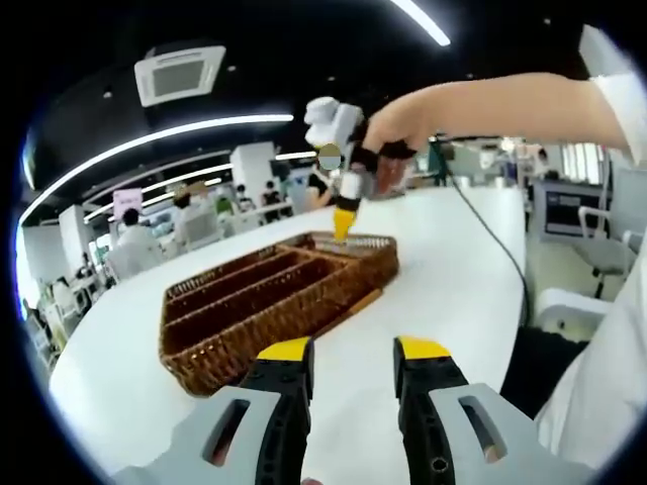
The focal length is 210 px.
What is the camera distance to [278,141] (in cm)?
404.2

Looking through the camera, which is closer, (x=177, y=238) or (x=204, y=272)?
(x=204, y=272)

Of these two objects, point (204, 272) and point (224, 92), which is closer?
point (204, 272)

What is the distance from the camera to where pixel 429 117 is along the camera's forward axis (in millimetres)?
210

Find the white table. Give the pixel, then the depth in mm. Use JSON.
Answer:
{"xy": [445, 273], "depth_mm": 295}

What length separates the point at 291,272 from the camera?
0.294 metres

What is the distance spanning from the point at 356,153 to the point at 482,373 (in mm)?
262

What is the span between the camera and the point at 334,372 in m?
0.164

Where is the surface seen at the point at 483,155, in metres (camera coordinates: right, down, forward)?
(2.700, -1.818, 3.191)

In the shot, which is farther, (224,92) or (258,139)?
(258,139)

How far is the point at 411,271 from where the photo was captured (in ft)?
1.061

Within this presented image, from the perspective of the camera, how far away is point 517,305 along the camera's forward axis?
17.9 cm

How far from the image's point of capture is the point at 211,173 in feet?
12.407

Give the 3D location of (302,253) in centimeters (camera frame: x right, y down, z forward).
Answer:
(-7.0, 0.7, 35.8)

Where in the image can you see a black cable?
(486, 227)

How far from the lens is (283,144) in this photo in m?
4.099

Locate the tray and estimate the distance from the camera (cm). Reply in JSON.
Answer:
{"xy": [273, 323], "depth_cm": 18.6}

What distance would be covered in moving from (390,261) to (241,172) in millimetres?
4145

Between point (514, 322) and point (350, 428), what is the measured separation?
184 mm

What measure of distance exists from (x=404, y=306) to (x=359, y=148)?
19.7 centimetres
